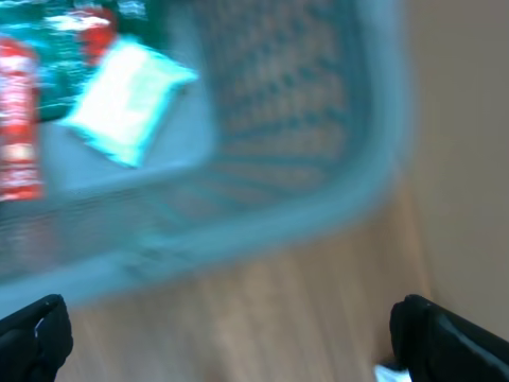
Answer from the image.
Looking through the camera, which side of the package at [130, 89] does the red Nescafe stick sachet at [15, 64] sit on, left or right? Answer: left
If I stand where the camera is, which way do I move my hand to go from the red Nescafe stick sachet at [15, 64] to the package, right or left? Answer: right
